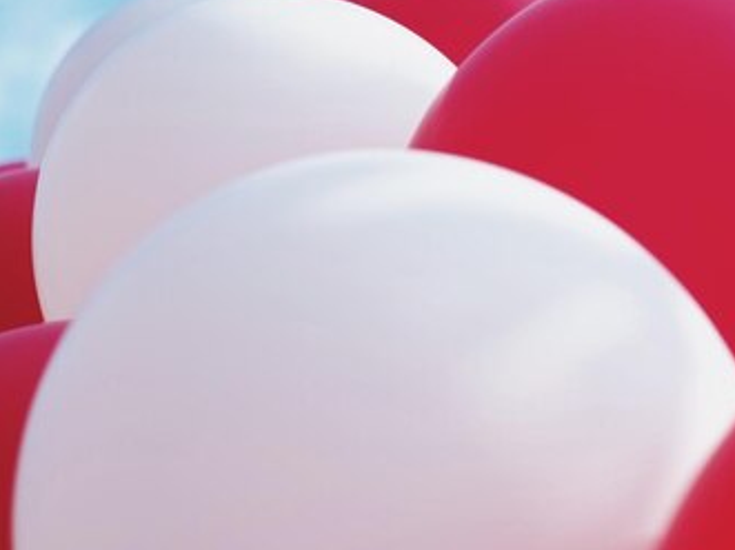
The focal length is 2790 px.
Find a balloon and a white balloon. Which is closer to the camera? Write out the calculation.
Balloon: at (725, 138), depth: about 129.7 cm
White balloon: at (214, 120), depth: about 146.1 cm
Comparison: 129.7 < 146.1
Answer: balloon
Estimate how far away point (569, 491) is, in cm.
108.6
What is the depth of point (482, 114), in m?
1.351
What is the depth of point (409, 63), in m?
1.509
